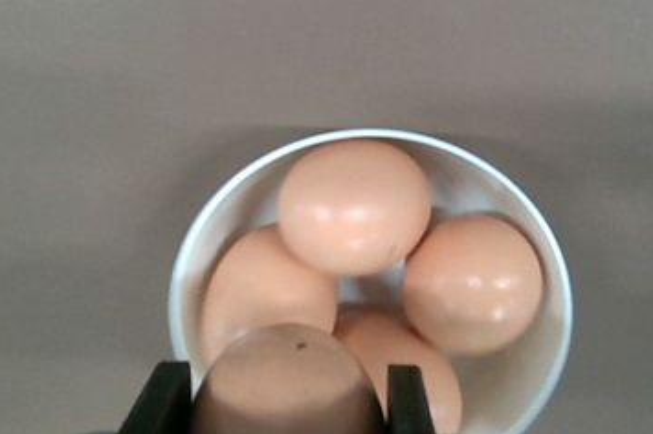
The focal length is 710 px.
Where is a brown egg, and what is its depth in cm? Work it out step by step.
Position in the image: (474, 271)
Edge pixels: (431, 341), (515, 229)
Size in pixels = √((515 − 431)² + (341 − 229)²) = 140 px
Physical size ≈ 4.3 cm
Depth = focal length × physical size ÷ size in pixels = 710 × 4.3 ÷ 140 = 21.8 cm
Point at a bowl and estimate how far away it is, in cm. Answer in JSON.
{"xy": [507, 385], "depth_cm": 22.5}
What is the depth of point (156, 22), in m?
0.236
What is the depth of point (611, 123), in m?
0.239
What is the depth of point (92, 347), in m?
0.267
